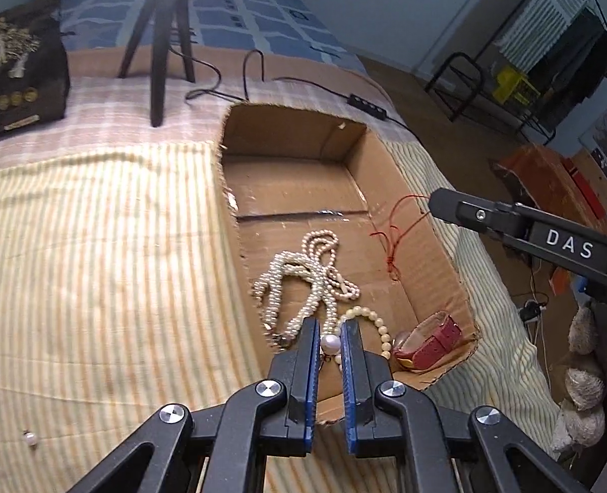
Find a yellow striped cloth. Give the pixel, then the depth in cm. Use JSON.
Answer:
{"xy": [74, 244], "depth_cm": 19.9}

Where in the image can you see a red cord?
(400, 233)

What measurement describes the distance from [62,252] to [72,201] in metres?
0.050

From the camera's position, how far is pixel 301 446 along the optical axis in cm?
6.2

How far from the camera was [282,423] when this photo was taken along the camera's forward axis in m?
0.067

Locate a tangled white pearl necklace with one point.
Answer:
(299, 274)

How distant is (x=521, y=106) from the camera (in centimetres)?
169.4

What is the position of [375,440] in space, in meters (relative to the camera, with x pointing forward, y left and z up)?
(0.061, -0.016, -0.045)

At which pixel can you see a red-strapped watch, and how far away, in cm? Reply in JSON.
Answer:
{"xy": [427, 342], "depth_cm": 20.6}

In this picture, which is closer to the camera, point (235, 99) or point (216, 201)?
point (216, 201)

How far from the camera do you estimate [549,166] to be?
116.2 cm

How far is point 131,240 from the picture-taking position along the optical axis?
0.730ft

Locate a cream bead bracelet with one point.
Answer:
(374,321)

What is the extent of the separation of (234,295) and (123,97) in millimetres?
289

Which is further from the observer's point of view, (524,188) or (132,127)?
(524,188)

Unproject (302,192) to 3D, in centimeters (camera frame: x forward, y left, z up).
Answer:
(30.7, 0.1, 5.4)

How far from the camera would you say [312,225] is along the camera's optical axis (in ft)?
0.958

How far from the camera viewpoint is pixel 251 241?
25.8 cm

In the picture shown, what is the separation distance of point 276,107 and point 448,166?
1.200m

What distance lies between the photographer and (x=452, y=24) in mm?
1504

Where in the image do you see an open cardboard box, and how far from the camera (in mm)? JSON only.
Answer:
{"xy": [379, 173], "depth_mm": 317}

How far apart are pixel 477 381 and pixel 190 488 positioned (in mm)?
310

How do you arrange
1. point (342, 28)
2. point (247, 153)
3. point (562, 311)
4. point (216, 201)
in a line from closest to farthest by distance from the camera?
1. point (216, 201)
2. point (247, 153)
3. point (562, 311)
4. point (342, 28)
